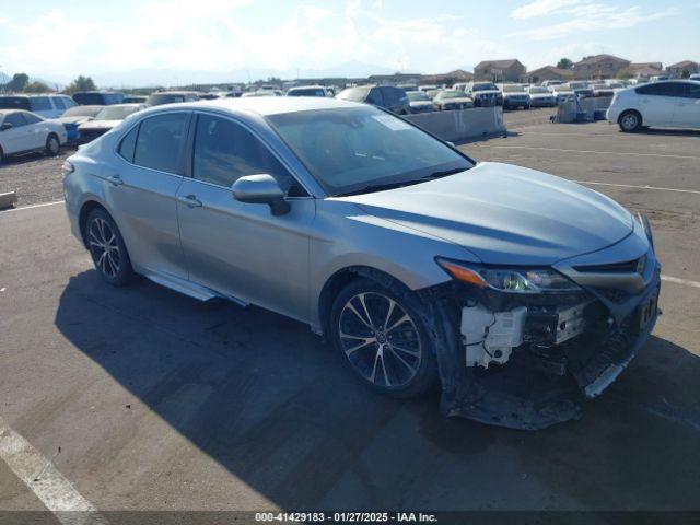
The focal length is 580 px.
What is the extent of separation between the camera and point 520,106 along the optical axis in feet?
110

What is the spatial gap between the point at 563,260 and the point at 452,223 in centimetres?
61

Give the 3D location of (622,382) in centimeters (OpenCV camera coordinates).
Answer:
(169, 74, 358)

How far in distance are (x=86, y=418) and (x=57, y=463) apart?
0.41 metres

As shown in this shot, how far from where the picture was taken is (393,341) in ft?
11.3

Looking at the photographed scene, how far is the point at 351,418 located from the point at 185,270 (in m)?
2.05

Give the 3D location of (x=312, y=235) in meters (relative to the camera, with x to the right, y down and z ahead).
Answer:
(-0.23, -0.17, 3.59)

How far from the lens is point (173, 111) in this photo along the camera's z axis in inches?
189

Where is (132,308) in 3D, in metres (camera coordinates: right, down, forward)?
(-1.91, 0.41, 5.11)

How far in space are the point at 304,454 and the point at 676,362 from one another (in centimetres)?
250

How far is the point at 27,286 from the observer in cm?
581

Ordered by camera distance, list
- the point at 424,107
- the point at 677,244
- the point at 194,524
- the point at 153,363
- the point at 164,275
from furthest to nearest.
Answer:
the point at 424,107 > the point at 677,244 > the point at 164,275 > the point at 153,363 > the point at 194,524

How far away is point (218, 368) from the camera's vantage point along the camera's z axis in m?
4.03

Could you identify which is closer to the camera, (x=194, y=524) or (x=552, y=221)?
(x=194, y=524)

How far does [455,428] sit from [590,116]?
79.9 ft

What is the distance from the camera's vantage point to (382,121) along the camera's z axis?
4680 millimetres

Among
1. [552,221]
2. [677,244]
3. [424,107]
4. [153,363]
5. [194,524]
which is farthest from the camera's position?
[424,107]

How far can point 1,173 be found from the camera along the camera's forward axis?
1460 cm

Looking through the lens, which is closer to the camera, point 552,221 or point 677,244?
point 552,221

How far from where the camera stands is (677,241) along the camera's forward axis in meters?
6.34

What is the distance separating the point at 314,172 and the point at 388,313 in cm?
106

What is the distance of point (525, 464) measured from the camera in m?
2.93

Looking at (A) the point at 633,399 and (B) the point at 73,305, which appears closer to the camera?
(A) the point at 633,399
